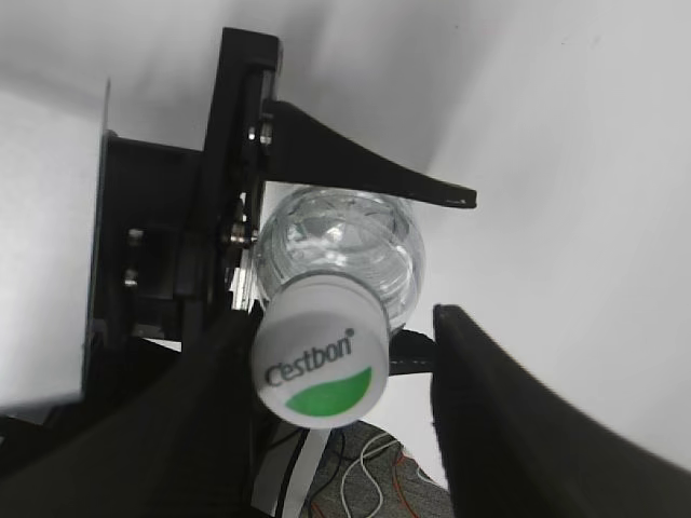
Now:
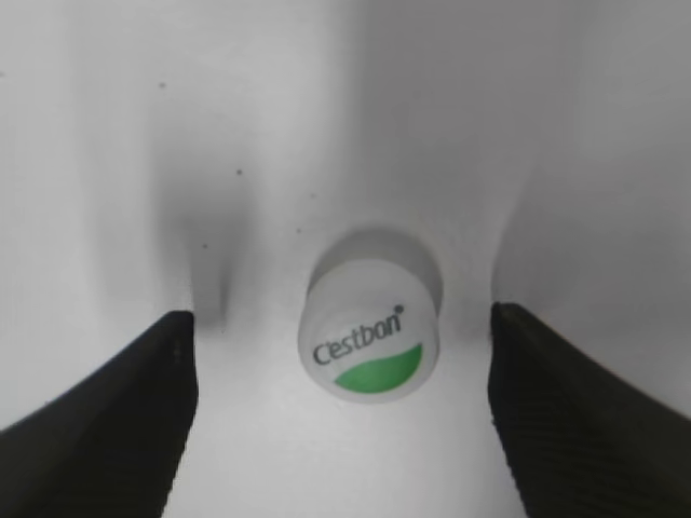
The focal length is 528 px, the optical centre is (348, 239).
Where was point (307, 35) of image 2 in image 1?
out of view
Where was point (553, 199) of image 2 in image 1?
out of view
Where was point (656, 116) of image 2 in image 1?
out of view
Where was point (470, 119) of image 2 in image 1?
out of view
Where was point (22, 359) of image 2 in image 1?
[487, 288]
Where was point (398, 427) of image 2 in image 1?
[633, 372]
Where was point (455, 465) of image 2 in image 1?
[646, 397]
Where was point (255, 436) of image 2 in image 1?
[567, 357]
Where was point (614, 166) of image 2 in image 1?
out of view
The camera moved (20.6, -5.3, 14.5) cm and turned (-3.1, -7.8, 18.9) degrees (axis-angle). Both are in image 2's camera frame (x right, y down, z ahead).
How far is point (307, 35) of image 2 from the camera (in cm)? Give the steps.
Match in image 1: out of view, so can't triangulate
Depth by eye ≈ 10.5 cm
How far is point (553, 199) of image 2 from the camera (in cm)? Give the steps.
Match in image 1: out of view, so can't triangulate
Depth by eye ≈ 11.5 cm
